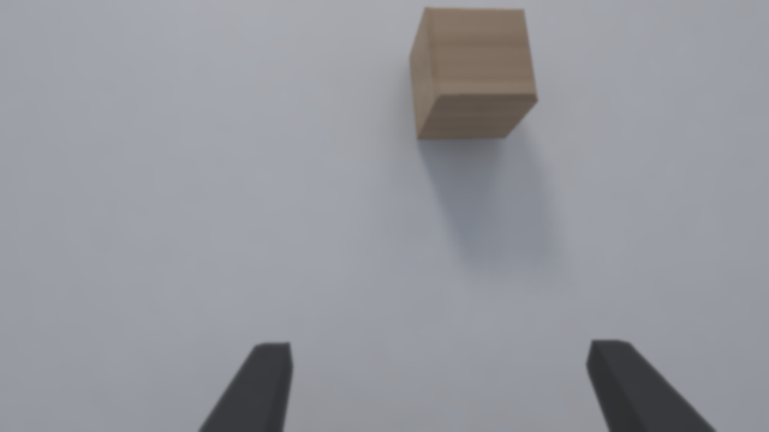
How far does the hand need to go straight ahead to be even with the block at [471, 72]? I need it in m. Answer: Close to 0.044 metres.
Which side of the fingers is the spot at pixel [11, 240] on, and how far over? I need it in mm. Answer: Around 100 millimetres to the left.
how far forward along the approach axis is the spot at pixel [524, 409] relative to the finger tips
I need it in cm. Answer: 0.9 centimetres.
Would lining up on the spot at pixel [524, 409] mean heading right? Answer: yes
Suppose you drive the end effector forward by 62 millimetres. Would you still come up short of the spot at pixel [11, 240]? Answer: no
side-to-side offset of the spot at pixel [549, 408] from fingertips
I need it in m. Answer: Just about 0.030 metres to the right.
